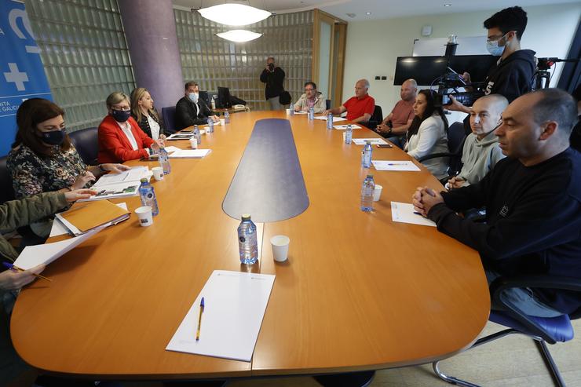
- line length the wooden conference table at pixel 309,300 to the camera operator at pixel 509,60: 212.0cm
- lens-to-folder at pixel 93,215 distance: 136.8cm
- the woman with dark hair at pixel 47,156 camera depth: 168.8cm
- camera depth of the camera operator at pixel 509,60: 211.8cm
